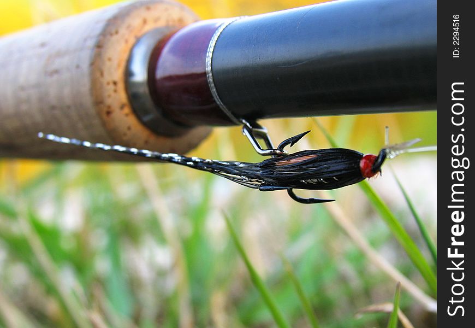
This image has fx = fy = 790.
Prompt: Let's figure out how wide the fishing fly lure is. Roughly is fine.
Response: 9 mm

Prompt: what is distance between the maroon rod section located at [185, 77] and the silver metal band located at [142, 85]
Roughly is fine.
Response: 12 mm

Prompt: I'd like the real length of the maroon rod section, please. Roughly is fine.
Response: 17 mm

Prompt: If I set the fishing fly lure beside the silver metal band located at [142, 85], which one is bigger?
a: the fishing fly lure
b: the silver metal band
Response: a

Prompt: From the green grass blade located at [395, 226], how far is the metal wire guide loop located at [262, 135]?
a: 36 mm
b: 21 mm
Response: a

Prompt: Find the depth of the fishing fly lure.
a: 123 mm
b: 233 mm
Response: a

